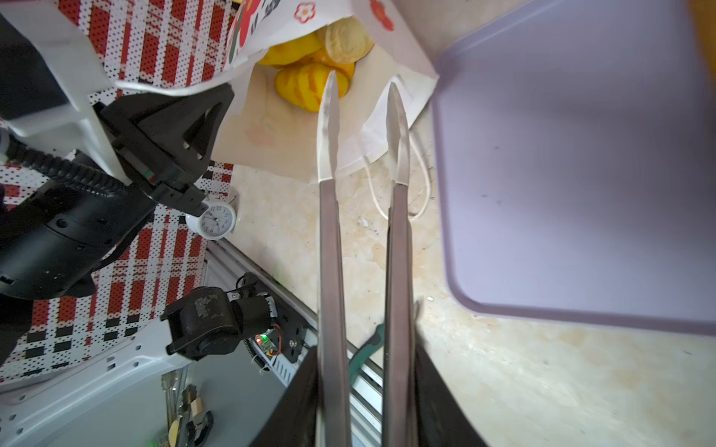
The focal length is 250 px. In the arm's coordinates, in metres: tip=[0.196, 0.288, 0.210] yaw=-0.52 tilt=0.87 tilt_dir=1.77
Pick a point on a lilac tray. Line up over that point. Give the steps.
Lilac tray: pixel (581, 155)
Spot straight below the gripper: (482, 296)
Offset right in the picture ≈ 0.086 m
Offset up in the picture ≈ 0.115 m
Picture right, in the arm's axes = (cos(yaw), sin(yaw)) = (cos(-0.52), sin(-0.52)) = (0.868, -0.497)
Picture up, in the arm's axes = (-sin(yaw), cos(yaw)) = (0.497, 0.868)
Move = offset right × picture right + offset up × picture up = 0.086 × (0.868, -0.497) + 0.115 × (0.497, 0.868) = (0.132, 0.057) m
New position = tip + move = (0.196, 0.288) + (0.132, 0.057) = (0.328, 0.345) m
Length of the move = √(0.132² + 0.057²) = 0.144 m
Lined up to begin with (within 0.02 m)? 0.144 ≥ 0.02, so no
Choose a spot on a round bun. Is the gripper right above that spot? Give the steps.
Round bun: pixel (346, 38)
Spot straight below the gripper: (482, 296)
Offset right in the picture ≈ -0.122 m
Offset up in the picture ≈ 0.291 m
Picture right, in the arm's axes = (cos(yaw), sin(yaw)) = (cos(-0.52), sin(-0.52)) = (0.868, -0.497)
Picture up, in the arm's axes = (-sin(yaw), cos(yaw)) = (0.497, 0.868)
Move = offset right × picture right + offset up × picture up = -0.122 × (0.868, -0.497) + 0.291 × (0.497, 0.868) = (0.039, 0.313) m
New position = tip + move = (0.196, 0.288) + (0.039, 0.313) = (0.235, 0.601) m
Length of the move = √(0.039² + 0.313²) = 0.315 m
Lined up (within 0.02 m)? 0.315 ≥ 0.02, so no
